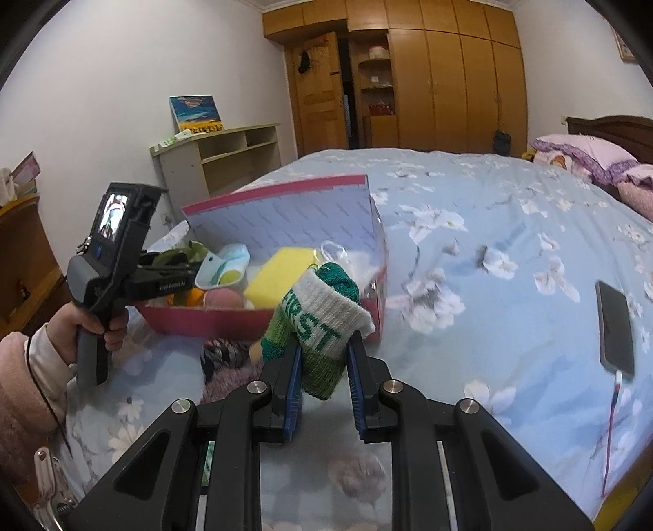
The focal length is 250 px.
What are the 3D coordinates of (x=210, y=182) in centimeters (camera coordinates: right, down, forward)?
(-91.8, -73.0, 175.1)

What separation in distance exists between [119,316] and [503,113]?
3.340 meters

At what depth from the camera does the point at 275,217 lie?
32.8 cm

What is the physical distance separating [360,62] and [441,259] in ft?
11.071

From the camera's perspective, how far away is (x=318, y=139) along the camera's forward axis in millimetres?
3084

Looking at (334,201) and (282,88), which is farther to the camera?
(282,88)

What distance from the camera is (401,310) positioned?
23.5 cm

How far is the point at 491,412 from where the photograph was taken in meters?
0.135

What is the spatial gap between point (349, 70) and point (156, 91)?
2499 mm

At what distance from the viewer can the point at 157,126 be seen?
3.808ft

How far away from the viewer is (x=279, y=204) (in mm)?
314

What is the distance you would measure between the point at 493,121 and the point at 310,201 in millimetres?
3011

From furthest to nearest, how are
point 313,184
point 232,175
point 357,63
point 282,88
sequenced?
1. point 282,88
2. point 357,63
3. point 232,175
4. point 313,184

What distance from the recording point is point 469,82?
1811 millimetres

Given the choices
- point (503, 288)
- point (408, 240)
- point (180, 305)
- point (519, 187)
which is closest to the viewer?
point (503, 288)

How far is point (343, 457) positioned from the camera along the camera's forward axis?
137 mm

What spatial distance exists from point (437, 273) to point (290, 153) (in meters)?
3.434

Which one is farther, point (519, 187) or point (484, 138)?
point (484, 138)

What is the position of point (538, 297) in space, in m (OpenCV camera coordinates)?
(0.242, 0.026, 0.211)

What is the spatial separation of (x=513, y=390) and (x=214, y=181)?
2134 mm

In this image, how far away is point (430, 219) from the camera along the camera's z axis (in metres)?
0.360

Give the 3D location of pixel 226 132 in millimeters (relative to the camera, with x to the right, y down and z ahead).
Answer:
(-648, -917, 1353)

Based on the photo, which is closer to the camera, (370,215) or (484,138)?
(370,215)
